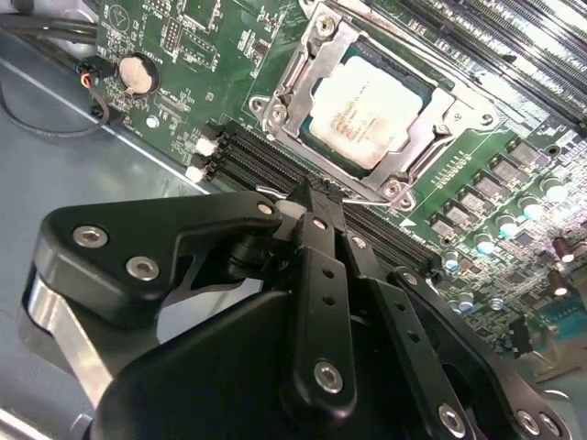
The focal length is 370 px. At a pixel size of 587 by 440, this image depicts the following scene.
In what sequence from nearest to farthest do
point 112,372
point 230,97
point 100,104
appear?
point 112,372, point 230,97, point 100,104

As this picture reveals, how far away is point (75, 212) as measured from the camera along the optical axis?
0.073m

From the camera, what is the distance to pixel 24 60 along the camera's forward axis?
22.4 cm

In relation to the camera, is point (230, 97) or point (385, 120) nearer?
point (385, 120)

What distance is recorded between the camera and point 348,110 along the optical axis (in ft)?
0.553

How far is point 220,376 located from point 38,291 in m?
0.040

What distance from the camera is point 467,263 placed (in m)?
0.201

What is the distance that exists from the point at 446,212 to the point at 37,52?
268 mm

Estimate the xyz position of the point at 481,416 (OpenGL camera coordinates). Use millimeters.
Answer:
(44, -46, -84)

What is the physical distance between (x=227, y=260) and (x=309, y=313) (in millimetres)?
40

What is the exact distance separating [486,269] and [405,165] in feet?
0.262

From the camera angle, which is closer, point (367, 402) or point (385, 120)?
point (367, 402)

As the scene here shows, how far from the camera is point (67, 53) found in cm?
22.7

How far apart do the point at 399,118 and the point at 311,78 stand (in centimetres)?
4.4

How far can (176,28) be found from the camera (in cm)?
18.1

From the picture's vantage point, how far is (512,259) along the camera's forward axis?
0.194m

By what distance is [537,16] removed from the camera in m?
0.134

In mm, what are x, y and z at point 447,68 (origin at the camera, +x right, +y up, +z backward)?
(66, 63, -153)

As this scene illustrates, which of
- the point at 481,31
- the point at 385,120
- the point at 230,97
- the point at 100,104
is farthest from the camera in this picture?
the point at 100,104

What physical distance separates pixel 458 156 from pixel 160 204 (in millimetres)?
142

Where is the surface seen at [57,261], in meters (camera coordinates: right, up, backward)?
(-0.042, -0.008, -0.064)

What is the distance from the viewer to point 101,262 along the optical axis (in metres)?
0.066

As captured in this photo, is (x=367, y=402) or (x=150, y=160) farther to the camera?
(x=150, y=160)
